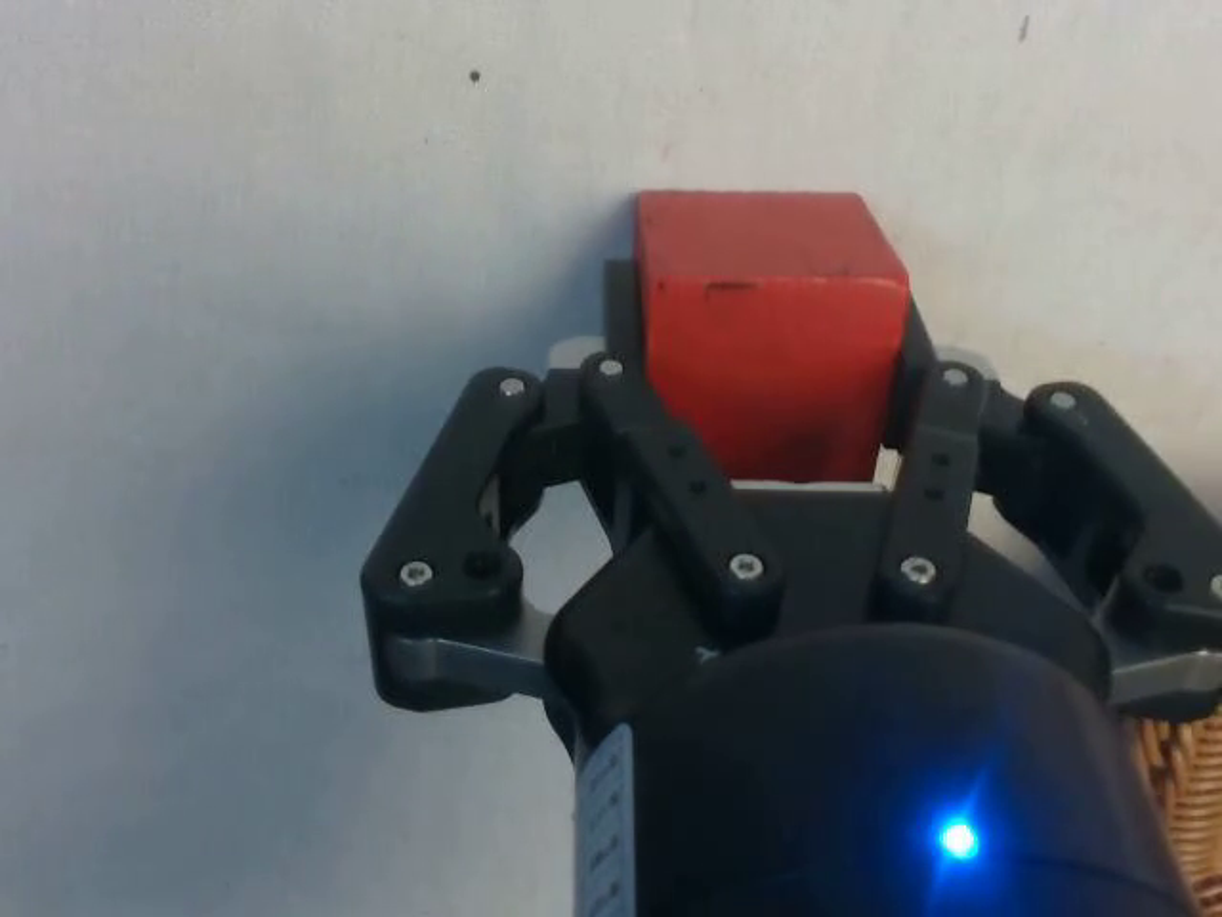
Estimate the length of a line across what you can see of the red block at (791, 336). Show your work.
True size ≈ 4.5 cm
Edge pixels: (647, 335), (901, 338)
Apparent size = √((901 − 647)² + (338 − 335)²) = 254 px
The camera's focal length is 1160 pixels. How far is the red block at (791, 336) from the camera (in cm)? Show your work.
Depth = focal length × true size ÷ apparent size = 1160 × 4.5 ÷ 254 = 20.6 cm
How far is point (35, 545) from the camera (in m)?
0.298
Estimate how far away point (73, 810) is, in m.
0.350
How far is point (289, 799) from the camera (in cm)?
35.4
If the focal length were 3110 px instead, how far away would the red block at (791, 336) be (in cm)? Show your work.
Depth = focal length × true size ÷ apparent size = 3110 × 4.5 ÷ 254 = 55.1 cm
